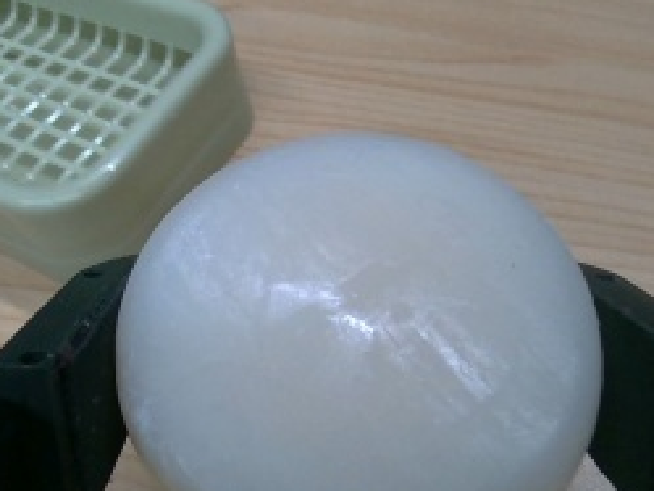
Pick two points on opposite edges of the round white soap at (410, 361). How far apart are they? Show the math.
Physical span ≈ 5.8 cm
Endpoints: (119, 361), (600, 361)
Span in pixels = 600 − 119 = 481 px
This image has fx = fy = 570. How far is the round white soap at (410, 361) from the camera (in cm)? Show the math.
Depth = focal length × physical span / span in pixels = 570 × 5.8 / 481 = 6.9 cm
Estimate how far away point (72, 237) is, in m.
0.141
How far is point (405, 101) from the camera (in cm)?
18.4
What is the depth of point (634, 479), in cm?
7.5
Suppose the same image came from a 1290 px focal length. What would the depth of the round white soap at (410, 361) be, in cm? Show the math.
Depth = focal length × physical span / span in pixels = 1290 × 5.8 / 481 = 15.6 cm
